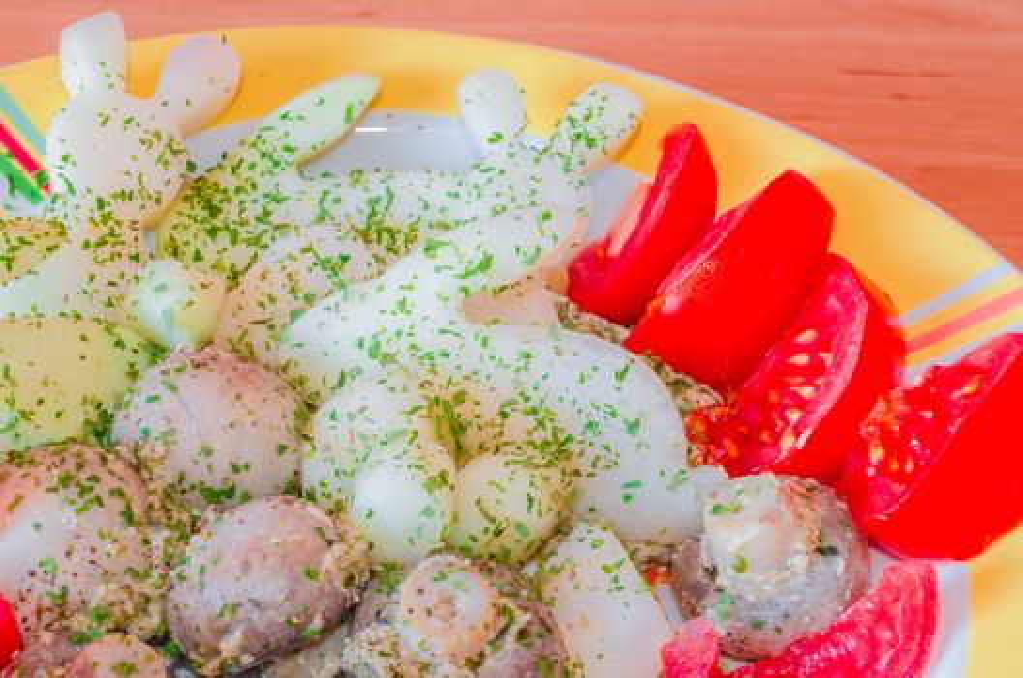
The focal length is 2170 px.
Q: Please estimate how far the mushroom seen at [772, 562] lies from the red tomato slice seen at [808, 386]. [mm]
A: 49 mm
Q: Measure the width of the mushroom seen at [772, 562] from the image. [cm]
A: 3 cm
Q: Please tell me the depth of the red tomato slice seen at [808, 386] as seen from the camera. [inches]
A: 15 in
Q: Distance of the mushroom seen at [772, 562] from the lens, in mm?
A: 332 mm
